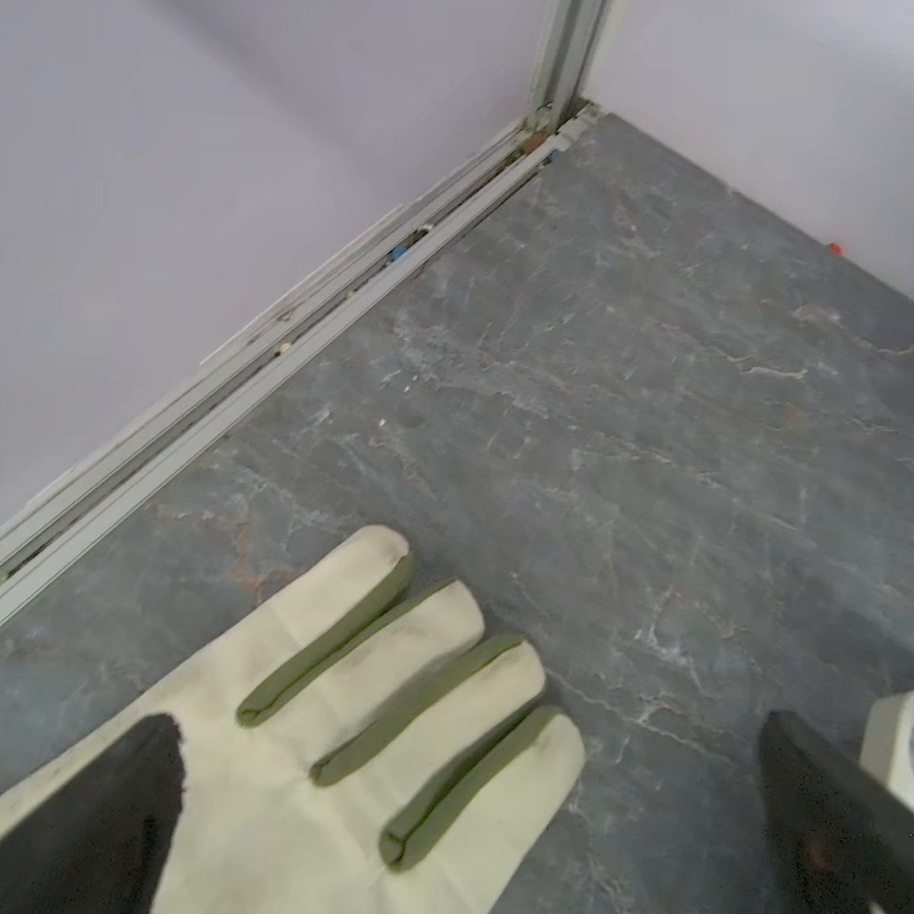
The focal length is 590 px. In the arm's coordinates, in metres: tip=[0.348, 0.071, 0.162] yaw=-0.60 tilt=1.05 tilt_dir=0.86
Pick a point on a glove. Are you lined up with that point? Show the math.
Glove: pixel (337, 759)
Going straight down, the gripper lands at: (386, 788)
Offset right in the picture ≈ -0.019 m
Offset up in the picture ≈ 0.008 m
Picture right, in the arm's axes = (cos(yaw), sin(yaw)) = (cos(-0.60), sin(-0.60)) = (0.825, -0.565)
Picture up, in the arm's axes = (-sin(yaw), cos(yaw)) = (0.565, 0.825)
Move = offset right · picture right + offset up · picture up = -0.019 · (0.825, -0.565) + 0.008 · (0.565, 0.825) = (-0.011, 0.017) m
Target = tip + move = (0.348, 0.071) + (-0.011, 0.017) = (0.337, 0.088) m
Length of the move = √((-0.011)² + 0.017²) = 0.02025 m
Lined up (within 0.02 m)? 0.02025 ≥ 0.02, so no
